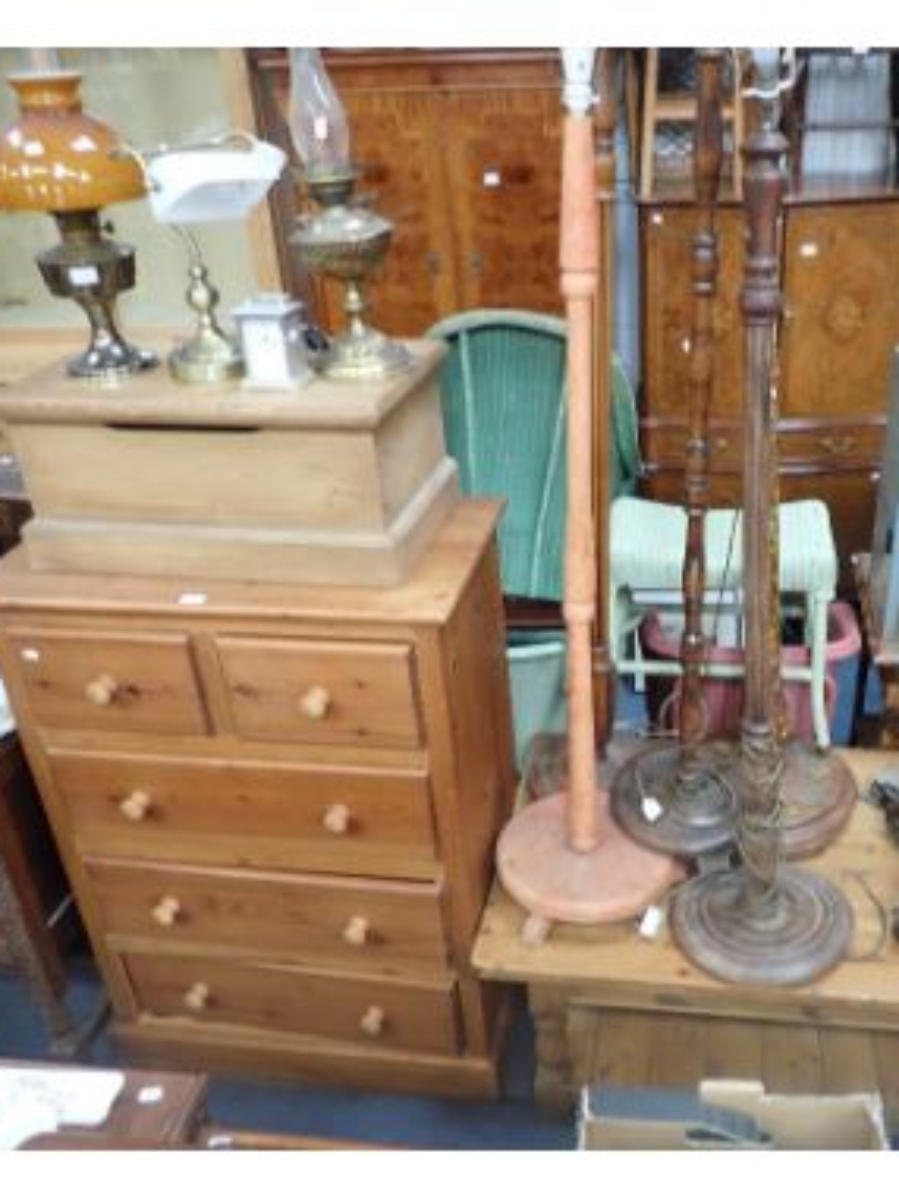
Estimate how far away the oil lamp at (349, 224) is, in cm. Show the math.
Edge pixels: (316, 47), (358, 380)
True span ≈ 38.9 cm
Span in the image = √((358 - 316)² + (380 - 47)²) = 336 px
Focal length ≈ 1050 px
Distance from the camera = focal length · true span / span in the image = 1050 · 38.9 / 336 = 121.6 cm
